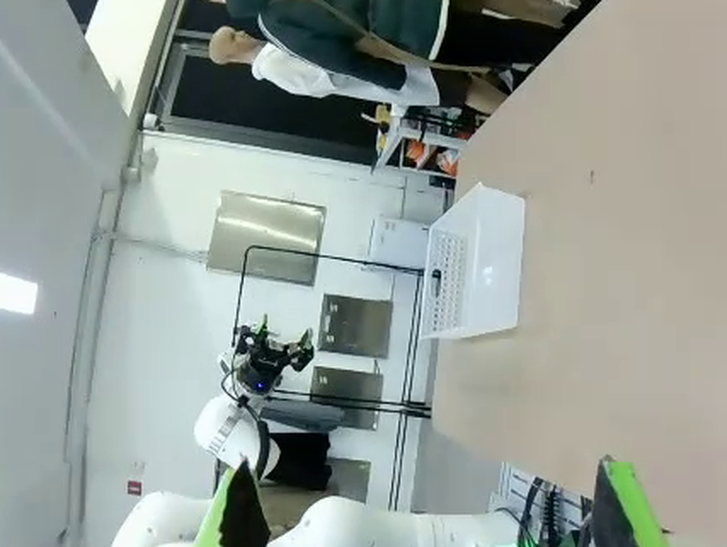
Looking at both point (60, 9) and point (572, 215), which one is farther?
point (60, 9)

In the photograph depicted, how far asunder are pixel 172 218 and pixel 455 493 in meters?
2.593

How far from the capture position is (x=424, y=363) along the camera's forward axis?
14.129 ft

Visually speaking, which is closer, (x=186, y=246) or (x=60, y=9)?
(x=60, y=9)

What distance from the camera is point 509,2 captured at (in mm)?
2347

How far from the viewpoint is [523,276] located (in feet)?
2.751

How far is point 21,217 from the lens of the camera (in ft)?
8.833

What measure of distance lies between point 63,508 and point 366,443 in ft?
6.931

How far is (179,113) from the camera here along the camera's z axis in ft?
14.096

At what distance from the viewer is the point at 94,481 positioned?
12.427ft

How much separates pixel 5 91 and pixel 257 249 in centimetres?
218.7

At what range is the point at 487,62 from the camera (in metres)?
2.155

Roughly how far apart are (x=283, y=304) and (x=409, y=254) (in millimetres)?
930

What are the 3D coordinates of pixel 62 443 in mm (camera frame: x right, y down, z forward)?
(-1908, 1041, 3480)

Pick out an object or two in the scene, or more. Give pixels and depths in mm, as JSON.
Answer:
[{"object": "basket", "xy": [477, 263], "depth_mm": 839}]

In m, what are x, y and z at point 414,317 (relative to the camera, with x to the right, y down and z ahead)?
(0.355, 0.310, 4.318)

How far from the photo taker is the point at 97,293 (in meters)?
3.830

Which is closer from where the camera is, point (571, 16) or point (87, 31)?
point (571, 16)
